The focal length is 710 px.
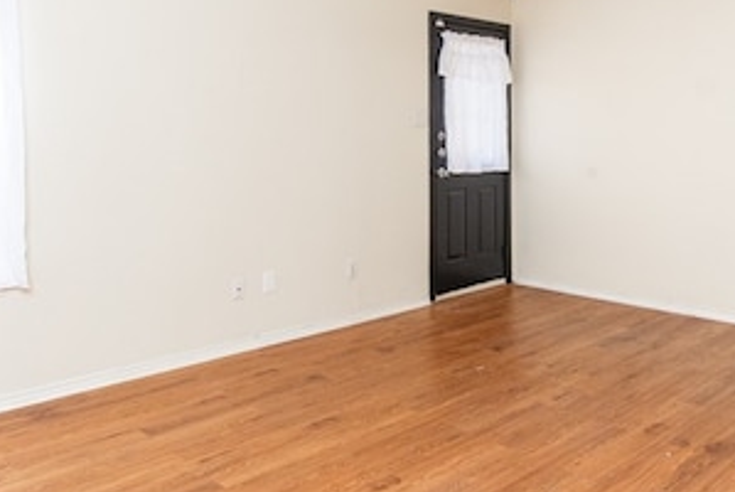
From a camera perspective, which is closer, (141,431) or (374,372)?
(141,431)

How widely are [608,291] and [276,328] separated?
99.0 inches

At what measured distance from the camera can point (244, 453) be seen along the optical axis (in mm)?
3134

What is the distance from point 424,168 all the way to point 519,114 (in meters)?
1.14

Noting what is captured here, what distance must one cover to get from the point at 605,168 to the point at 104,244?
11.5ft

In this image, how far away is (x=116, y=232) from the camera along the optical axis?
3.97m

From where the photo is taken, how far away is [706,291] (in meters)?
4.77

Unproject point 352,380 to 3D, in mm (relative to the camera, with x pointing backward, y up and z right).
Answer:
(-3923, -679, -51)

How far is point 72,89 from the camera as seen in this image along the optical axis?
372 centimetres

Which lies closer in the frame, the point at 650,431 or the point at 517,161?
the point at 650,431

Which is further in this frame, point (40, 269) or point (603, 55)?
point (603, 55)

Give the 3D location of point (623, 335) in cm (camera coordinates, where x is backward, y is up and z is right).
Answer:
(-447, -56, 164)

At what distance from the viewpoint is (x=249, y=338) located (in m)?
4.54

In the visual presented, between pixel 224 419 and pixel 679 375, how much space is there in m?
2.31

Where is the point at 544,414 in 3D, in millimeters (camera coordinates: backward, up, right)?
(-3337, -759, 832)

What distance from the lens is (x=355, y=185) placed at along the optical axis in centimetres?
493

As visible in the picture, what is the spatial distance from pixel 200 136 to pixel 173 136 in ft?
0.52

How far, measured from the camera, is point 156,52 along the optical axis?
12.9ft

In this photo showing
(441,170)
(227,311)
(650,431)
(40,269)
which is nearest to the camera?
(650,431)

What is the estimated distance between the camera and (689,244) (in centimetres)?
482

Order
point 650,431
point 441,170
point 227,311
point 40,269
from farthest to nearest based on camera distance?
point 441,170 → point 227,311 → point 40,269 → point 650,431

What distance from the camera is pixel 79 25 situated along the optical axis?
3691 millimetres

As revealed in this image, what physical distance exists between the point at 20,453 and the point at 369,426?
141cm
